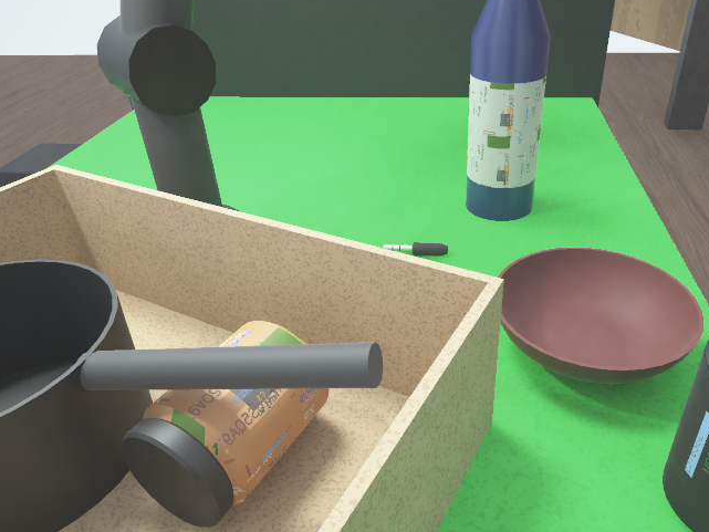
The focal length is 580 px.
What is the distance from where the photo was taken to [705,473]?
290 mm

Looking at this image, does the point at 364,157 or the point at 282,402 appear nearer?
the point at 282,402

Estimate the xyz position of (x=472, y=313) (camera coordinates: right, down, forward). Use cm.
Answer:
(6.3, 2.5, 30.4)

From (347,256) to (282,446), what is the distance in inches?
4.83

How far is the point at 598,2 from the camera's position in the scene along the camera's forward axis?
0.871m

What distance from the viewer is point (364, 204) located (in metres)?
0.680

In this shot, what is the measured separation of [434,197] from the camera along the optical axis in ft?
2.239

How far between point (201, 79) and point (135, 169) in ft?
1.164

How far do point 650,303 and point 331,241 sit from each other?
0.892ft

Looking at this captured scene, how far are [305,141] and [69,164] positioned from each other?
0.326 metres

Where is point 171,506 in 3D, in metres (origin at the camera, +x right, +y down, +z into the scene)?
(-0.104, 0.137, 0.342)

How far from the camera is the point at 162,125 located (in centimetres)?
51.1

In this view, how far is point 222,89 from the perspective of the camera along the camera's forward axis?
1.061m

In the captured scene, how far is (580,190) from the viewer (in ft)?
2.202

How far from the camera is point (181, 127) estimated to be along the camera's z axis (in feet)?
1.695
